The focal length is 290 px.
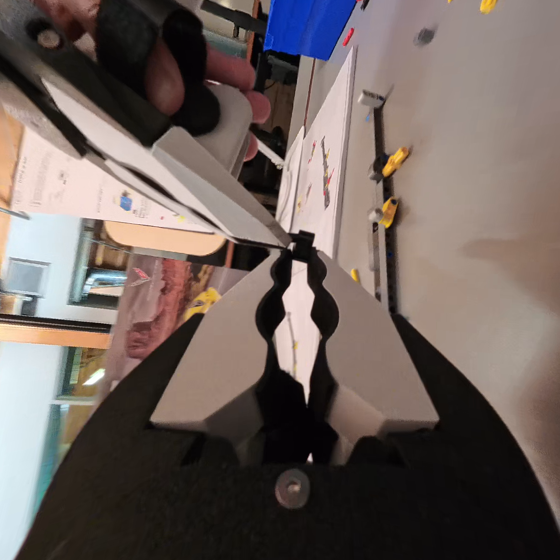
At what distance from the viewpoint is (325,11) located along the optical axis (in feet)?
1.28

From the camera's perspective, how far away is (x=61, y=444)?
3861 mm

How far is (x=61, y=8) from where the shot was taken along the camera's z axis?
0.403 ft

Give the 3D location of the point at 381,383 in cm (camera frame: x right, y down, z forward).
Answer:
(2.6, 2.7, 7.0)

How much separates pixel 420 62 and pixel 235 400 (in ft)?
0.86

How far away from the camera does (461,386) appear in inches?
2.68

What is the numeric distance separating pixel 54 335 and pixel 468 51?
302.2 centimetres

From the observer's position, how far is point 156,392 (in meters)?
0.07

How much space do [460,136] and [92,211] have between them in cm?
61.0

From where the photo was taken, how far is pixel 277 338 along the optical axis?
451mm

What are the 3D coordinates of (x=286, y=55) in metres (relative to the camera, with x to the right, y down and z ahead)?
(0.063, -1.603, 2.128)

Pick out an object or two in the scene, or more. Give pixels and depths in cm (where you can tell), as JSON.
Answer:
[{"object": "pale poster", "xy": [97, 191], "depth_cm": 56.9}, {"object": "open instruction booklet", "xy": [330, 176], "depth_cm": 35.4}, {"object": "yellow car", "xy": [204, 302]}, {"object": "grey table", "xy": [511, 168], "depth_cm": 12.3}]

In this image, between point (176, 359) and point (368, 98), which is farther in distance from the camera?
point (368, 98)

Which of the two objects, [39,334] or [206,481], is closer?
[206,481]

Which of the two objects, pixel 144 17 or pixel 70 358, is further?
pixel 70 358

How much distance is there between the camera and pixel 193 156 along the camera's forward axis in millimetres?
113

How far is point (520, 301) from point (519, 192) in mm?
47

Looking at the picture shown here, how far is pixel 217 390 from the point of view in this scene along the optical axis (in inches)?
2.79
